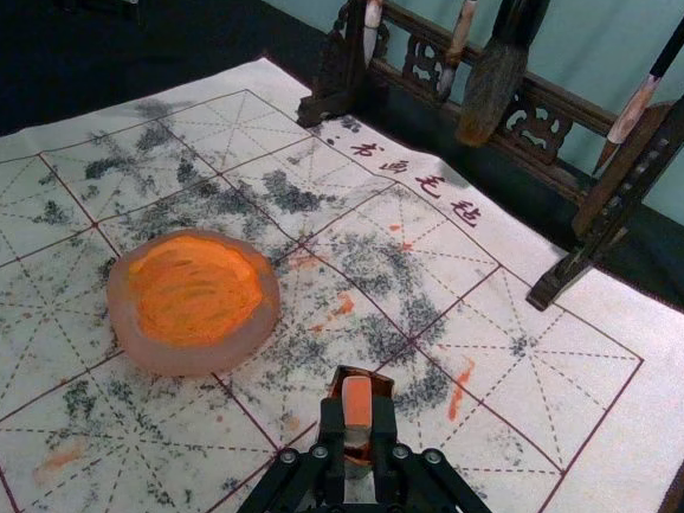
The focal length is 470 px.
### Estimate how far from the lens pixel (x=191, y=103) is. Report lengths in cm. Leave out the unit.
43

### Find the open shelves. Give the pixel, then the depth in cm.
no open shelves in view

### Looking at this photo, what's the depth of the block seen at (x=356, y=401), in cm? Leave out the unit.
15

